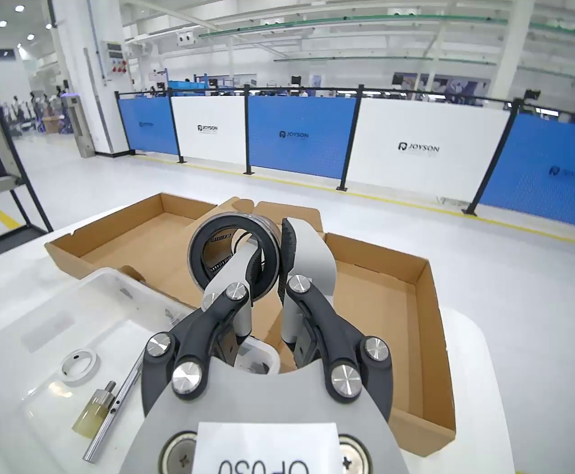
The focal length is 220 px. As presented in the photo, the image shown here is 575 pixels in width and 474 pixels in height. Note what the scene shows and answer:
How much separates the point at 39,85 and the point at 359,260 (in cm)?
633.3

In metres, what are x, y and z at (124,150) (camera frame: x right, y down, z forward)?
(-3.046, -1.582, 3.894)

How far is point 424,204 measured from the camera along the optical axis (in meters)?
2.662

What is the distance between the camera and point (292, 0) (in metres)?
3.498

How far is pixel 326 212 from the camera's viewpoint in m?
2.346

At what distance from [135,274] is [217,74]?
5.604 m

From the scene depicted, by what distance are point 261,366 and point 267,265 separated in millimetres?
184

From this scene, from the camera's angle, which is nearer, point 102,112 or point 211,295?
point 211,295

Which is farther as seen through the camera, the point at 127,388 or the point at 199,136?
the point at 199,136

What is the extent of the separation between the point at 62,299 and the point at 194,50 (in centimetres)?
600.3

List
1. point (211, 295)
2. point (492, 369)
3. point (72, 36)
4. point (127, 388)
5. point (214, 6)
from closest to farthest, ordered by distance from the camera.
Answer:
point (211, 295), point (127, 388), point (492, 369), point (72, 36), point (214, 6)

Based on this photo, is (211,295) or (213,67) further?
(213,67)

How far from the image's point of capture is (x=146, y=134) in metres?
3.691

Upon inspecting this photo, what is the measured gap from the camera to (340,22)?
341.9 centimetres

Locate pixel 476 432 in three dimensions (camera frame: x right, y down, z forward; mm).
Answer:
(234, 240, 254)

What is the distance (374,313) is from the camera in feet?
1.323

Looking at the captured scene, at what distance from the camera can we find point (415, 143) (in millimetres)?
2436

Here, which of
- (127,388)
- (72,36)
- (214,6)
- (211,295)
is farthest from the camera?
(214,6)

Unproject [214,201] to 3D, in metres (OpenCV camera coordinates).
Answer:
(-0.842, -0.363, 2.434)

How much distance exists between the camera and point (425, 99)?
2.286m

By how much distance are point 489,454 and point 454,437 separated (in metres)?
0.102

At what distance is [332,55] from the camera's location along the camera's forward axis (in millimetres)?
3627

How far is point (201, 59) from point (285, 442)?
6.105 m
